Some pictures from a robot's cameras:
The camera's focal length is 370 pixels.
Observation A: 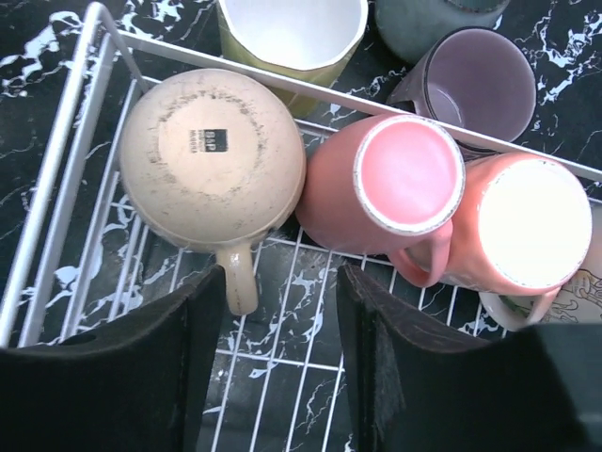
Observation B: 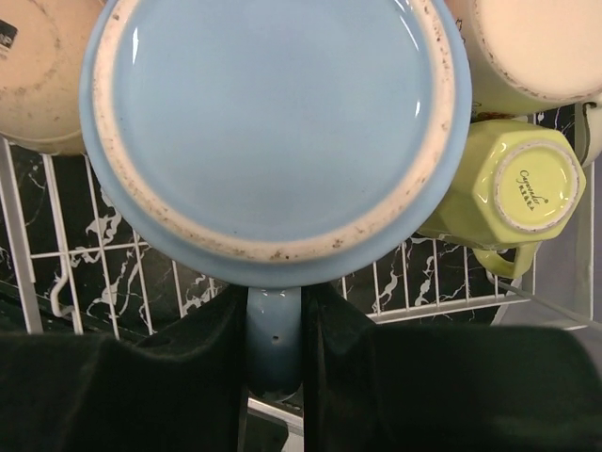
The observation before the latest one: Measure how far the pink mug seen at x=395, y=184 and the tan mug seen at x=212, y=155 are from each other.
8.8 cm
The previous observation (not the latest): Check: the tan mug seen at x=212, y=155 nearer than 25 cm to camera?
yes
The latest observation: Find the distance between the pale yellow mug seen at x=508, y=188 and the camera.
19.0 cm
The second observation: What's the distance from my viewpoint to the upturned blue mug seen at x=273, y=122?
9.3 cm
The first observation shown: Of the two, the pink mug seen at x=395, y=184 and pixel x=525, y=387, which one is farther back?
the pink mug seen at x=395, y=184
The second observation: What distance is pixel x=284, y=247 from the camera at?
9.1 cm
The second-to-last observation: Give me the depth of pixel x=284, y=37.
20.9 cm
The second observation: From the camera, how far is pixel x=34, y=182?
30.9 cm
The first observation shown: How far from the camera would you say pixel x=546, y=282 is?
19.4 cm
